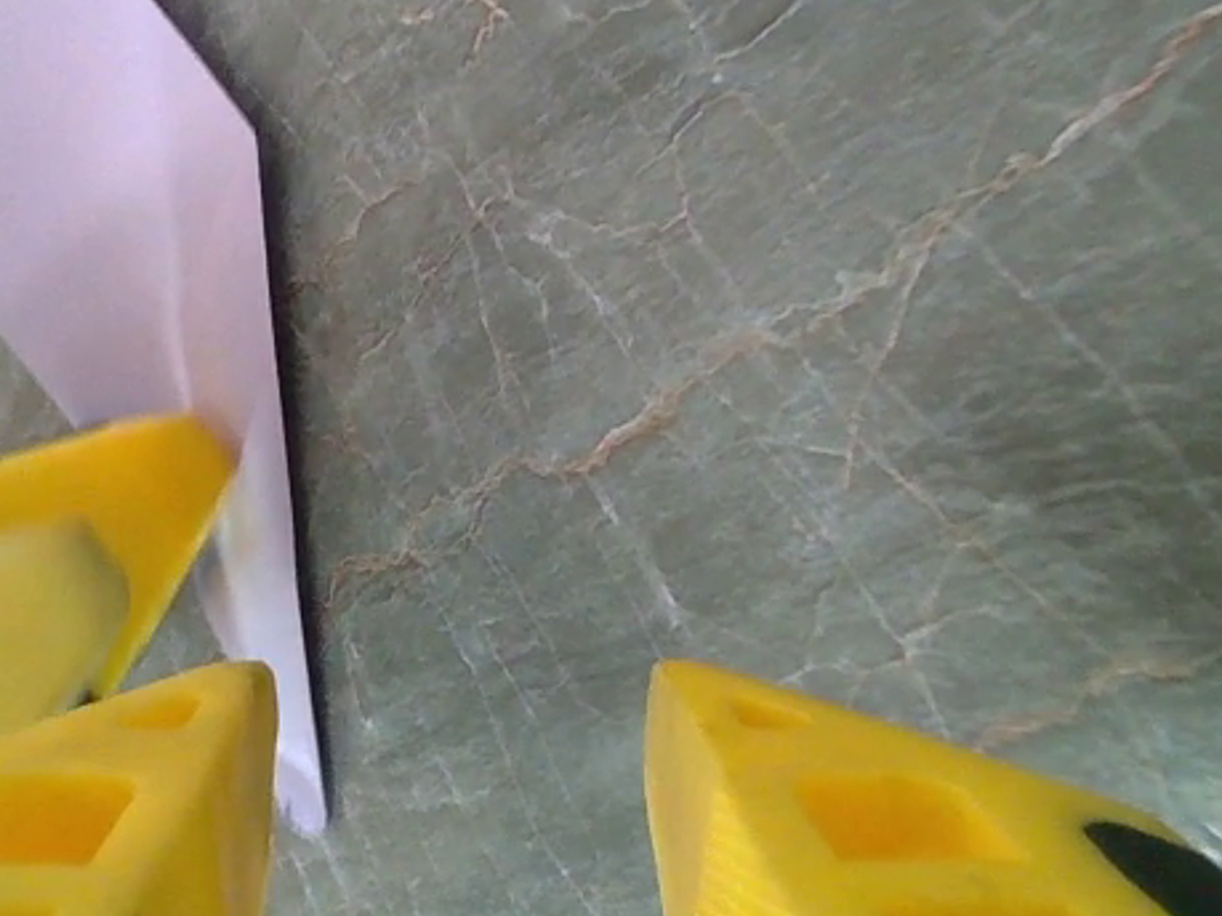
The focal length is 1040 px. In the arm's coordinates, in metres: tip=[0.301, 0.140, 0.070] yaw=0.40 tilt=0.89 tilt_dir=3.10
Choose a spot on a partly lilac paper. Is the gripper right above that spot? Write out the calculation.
Partly lilac paper: pixel (73, 166)
Where the gripper would land: (787, 567)
Offset right in the picture ≈ -0.193 m
Offset up in the picture ≈ 0.054 m
Picture right, in the arm's axes = (cos(yaw), sin(yaw)) = (cos(0.40), sin(0.40)) = (0.921, 0.389)
Picture up, in the arm's axes = (-sin(yaw), cos(yaw)) = (-0.389, 0.921)
Move = offset right × picture right + offset up × picture up = -0.193 × (0.921, 0.389) + 0.054 × (-0.389, 0.921) = (-0.199, -0.025) m
New position = tip + move = (0.301, 0.140) + (-0.199, -0.025) = (0.102, 0.115) m
Length of the move = √((-0.199)² + (-0.025)²) = 0.201 m
Lined up (within 0.02 m)? 0.201 ≥ 0.02, so no
